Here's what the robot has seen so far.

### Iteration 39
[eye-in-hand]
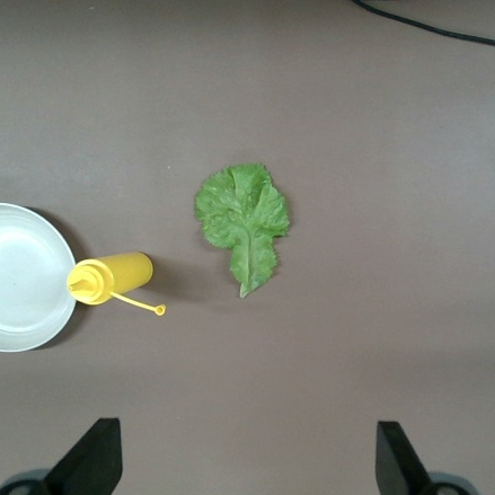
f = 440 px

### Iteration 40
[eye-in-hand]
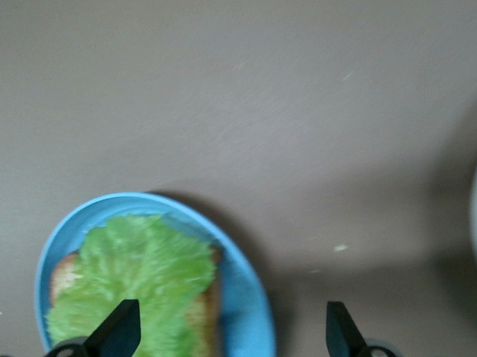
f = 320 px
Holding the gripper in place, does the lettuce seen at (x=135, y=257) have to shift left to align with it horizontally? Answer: no
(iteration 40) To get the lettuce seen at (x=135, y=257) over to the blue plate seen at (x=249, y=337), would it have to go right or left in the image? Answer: right
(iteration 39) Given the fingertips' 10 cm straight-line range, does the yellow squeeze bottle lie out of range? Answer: yes
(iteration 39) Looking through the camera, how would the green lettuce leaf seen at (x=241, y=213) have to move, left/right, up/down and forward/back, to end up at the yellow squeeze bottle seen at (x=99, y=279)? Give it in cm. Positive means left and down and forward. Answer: 13.3, 8.2, -12.3
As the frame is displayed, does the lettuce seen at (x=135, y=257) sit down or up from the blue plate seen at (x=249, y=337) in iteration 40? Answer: up
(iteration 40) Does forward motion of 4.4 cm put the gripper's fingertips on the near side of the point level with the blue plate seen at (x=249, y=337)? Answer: yes
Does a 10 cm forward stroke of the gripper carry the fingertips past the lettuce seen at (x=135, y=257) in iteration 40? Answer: yes
